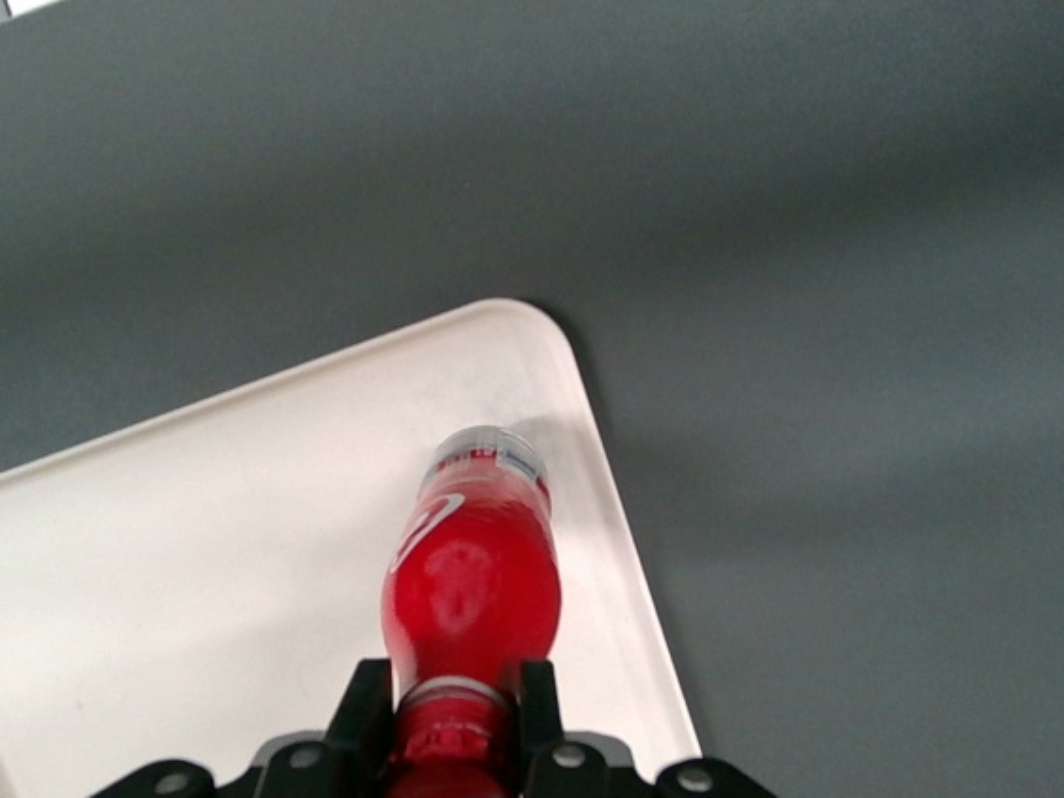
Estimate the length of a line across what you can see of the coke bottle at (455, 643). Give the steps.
True size ≈ 4.2 cm
Edge pixels: (386, 643), (552, 643)
Apparent size = 552 - 386 = 166 px
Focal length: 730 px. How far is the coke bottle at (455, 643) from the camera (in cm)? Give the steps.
Distance = focal length · true size / apparent size = 730 · 4.2 / 166 = 18.5 cm
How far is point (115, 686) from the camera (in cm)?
37.3
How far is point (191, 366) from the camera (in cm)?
34.4
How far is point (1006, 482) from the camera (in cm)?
31.7
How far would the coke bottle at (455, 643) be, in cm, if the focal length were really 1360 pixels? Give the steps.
Distance = focal length · true size / apparent size = 1360 · 4.2 / 166 = 34.4 cm
